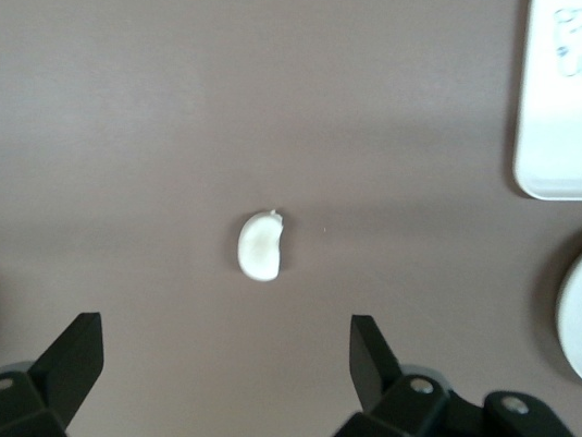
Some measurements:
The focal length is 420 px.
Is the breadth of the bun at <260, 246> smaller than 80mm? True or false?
true
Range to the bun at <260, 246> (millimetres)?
Roughly 417mm from the viewpoint.
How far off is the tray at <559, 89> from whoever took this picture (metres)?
It's about 0.412m away.
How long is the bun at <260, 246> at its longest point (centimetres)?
My estimate is 6.8cm.
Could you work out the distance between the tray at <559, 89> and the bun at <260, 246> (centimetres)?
I'd say 33.3cm.
